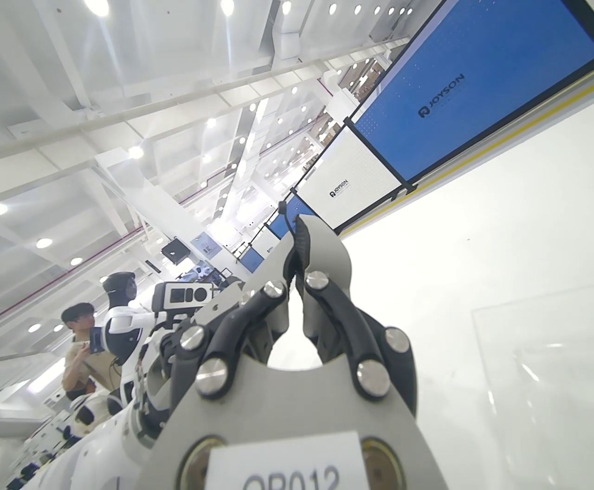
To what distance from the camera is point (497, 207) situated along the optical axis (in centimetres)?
28.3

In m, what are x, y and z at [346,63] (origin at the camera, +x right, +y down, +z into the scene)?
(1.925, -7.175, 8.708)

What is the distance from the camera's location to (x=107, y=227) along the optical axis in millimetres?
6853

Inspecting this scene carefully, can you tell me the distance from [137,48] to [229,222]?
5.677 metres

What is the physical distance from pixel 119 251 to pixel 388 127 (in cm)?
868.7

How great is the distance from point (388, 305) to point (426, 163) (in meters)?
2.318

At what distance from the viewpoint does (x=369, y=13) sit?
8417 mm

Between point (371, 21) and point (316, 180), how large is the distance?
1026.3 centimetres

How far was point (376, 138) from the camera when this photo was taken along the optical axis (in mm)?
2210

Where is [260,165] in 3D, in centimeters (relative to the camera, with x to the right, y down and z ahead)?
(-168.4, -297.9, 887.9)

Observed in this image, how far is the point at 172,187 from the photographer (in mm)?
7427

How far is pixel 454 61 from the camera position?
1.619m

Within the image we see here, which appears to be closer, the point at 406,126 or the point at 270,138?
the point at 406,126

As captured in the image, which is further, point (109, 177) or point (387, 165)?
point (109, 177)

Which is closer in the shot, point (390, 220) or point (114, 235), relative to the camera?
point (390, 220)

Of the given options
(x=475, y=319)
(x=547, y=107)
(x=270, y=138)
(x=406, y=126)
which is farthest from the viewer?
(x=270, y=138)

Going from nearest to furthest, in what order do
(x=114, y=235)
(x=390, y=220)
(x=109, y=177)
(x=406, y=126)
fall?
1. (x=390, y=220)
2. (x=406, y=126)
3. (x=109, y=177)
4. (x=114, y=235)

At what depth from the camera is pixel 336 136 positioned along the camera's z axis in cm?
239.5

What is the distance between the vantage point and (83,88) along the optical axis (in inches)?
181.40

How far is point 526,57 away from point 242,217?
338.18 inches

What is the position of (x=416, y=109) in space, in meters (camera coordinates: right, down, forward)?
(1.051, -1.146, 1.908)

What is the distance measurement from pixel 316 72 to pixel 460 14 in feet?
27.390

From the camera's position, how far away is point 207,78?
643.7 centimetres
